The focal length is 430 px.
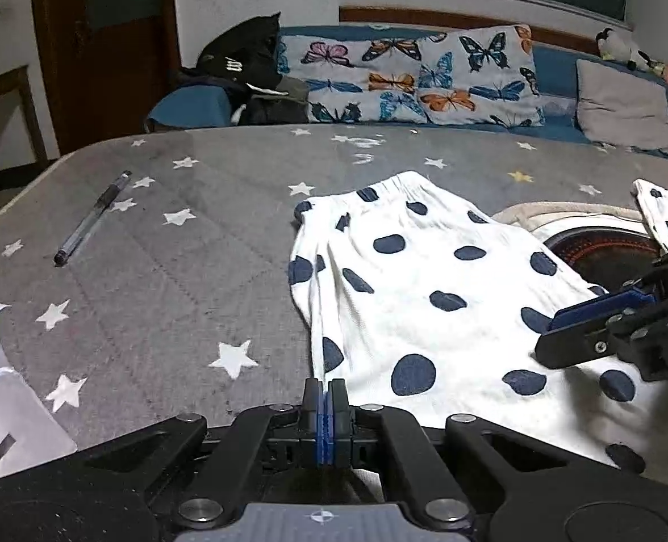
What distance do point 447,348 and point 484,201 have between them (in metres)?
0.182

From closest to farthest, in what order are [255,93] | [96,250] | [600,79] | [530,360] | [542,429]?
[542,429] → [530,360] → [96,250] → [255,93] → [600,79]

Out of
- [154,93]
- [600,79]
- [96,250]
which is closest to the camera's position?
[96,250]

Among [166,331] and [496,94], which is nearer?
[166,331]

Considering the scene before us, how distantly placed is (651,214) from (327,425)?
374 mm

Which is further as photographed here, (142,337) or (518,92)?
(518,92)

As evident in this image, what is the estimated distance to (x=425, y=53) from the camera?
5.286 feet

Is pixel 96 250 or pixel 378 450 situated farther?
pixel 96 250

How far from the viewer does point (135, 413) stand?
0.551ft

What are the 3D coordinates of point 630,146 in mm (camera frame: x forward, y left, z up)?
(1568, -1384, 593)

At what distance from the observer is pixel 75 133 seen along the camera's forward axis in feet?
6.812

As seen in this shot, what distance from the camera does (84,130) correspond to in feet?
6.923

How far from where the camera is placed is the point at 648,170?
433mm

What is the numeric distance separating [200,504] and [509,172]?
1.314ft

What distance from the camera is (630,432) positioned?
14.5 centimetres

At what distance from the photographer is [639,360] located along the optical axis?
0.120 metres

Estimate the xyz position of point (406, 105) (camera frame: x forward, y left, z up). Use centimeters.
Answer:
(159.0, -29.2, 66.0)

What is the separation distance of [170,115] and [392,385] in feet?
4.072

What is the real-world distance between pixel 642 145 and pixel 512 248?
77.90 inches

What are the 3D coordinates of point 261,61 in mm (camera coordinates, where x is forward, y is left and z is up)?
(1522, 284, 833)

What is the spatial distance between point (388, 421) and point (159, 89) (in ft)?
7.645

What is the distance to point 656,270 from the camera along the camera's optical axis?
0.167 m

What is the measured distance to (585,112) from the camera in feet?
5.430
